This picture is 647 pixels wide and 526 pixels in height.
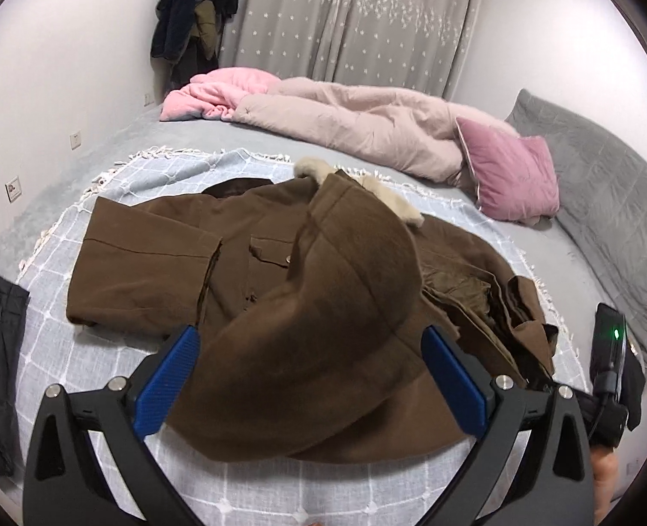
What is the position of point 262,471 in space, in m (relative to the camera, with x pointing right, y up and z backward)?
(-0.050, -0.185, -0.173)

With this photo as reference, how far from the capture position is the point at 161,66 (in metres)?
1.38

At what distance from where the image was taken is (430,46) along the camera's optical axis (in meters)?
1.58

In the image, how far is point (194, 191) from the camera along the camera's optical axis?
433 mm

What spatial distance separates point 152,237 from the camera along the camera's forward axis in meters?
0.28

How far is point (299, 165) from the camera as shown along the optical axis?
47.9cm

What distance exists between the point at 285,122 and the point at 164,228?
62.2 cm

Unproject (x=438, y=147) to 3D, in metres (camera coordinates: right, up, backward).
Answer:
(0.391, 0.381, -0.764)

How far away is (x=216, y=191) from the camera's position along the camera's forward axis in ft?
1.33

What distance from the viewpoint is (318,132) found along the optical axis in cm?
76.0

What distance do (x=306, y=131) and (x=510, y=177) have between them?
72.3cm

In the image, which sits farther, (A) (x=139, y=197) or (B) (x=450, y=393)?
(A) (x=139, y=197)

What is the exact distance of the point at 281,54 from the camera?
1615 millimetres

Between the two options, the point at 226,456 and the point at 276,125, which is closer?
the point at 226,456

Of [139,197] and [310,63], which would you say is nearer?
[139,197]

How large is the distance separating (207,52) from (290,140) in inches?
61.63

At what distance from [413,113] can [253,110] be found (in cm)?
55.4

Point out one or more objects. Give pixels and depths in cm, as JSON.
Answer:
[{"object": "checked blanket", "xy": [139, 184], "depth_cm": 38.7}, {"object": "bed", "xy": [216, 137], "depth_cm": 65.8}, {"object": "pink pillow", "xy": [511, 176], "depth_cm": 71.7}, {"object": "brown coat", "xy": [156, 257], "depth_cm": 25.9}]
